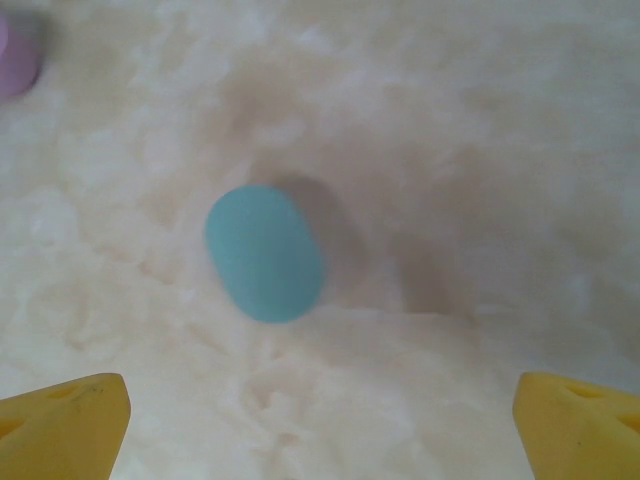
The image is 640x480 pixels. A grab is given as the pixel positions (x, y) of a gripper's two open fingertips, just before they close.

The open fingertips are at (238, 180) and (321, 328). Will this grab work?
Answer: Yes

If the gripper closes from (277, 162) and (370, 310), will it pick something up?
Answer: No

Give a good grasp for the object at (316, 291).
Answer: [[262, 171], [272, 349]]

